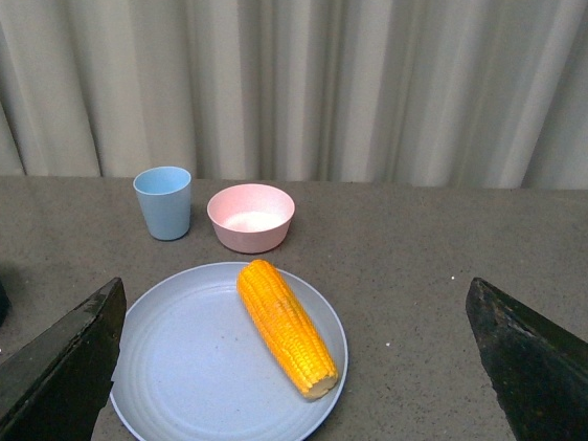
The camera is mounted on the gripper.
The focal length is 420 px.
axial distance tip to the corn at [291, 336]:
0.19 m
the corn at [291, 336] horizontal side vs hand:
right
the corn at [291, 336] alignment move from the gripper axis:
0.03 m right / 0.23 m down
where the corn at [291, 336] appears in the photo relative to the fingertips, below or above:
below
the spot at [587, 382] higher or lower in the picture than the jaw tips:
lower
